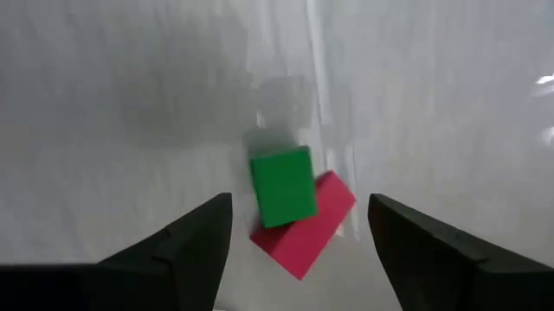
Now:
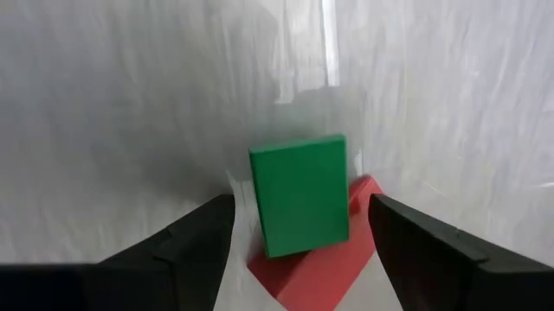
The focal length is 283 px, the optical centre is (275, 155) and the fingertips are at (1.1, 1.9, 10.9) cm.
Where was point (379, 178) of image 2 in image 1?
[337, 172]
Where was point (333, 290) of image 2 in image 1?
[310, 247]
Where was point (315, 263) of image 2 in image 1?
[297, 230]
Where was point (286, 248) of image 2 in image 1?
[276, 221]
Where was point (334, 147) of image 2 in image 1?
[300, 153]
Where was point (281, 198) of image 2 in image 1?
[270, 186]
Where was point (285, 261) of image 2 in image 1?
[276, 229]
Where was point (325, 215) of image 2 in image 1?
[300, 196]
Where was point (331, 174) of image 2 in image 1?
[300, 170]
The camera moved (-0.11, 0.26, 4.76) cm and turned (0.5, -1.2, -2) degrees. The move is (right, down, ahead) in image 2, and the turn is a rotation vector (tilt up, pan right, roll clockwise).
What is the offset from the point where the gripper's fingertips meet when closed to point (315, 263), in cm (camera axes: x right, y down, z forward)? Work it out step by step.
In image 1: (297, 230)
Lens distortion: small
Corrected for the turn = (297, 230) rotated by (-0.5, 1.2, 2) degrees = (300, 234)
Parallax in y = 234 - 263 = -29 px
Pixels from centre = 234 - 155 = 79 px
Depth = (focal length * move down - pixels from centre * move ahead) / parallax = (283 * 0.26 - 79 * 4.76) / (-29) = (73.58 - 376.04) / (-29) = -302.46 / (-29) = 10.4 cm
Right of the camera = (x - centre x) * depth / focal length = (315 - 275) * 10.4 / 283 = 1.5 cm
Down from the camera = (y - centre y) * depth / focal length = (263 - 155) * 10.4 / 283 = 4.0 cm
From the fingertips = (right, down, depth) - fingertips = (1.5, 4.0, 10.4) - (1.1, 1.9, 10.9) = (0.4, 2.1, -0.5) cm
Is that point where the fingertips would close? no
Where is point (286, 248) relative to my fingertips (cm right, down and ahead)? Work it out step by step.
In image 1: (276, 221)
Lens distortion: small
Corrected for the turn = (276, 221) rotated by (-0.5, 1.2, 2) degrees = (280, 224)
Parallax in y = 224 - 248 = -24 px
Pixels from centre = 224 - 155 = 69 px
Depth = (focal length * move down - pixels from centre * move ahead) / parallax = (283 * 0.26 - 69 * 4.76) / (-24) = (73.58 - 328.44) / (-24) = -254.86 / (-24) = 10.6 cm
Right of the camera = (x - centre x) * depth / focal length = (286 - 275) * 10.6 / 283 = 0.4 cm
Down from the camera = (y - centre y) * depth / focal length = (248 - 155) * 10.6 / 283 = 3.5 cm
From the fingertips = (right, down, depth) - fingertips = (0.4, 3.5, 10.6) - (1.1, 1.9, 10.9) = (-0.7, 1.6, -0.3) cm
Is that point where the fingertips would close? maybe
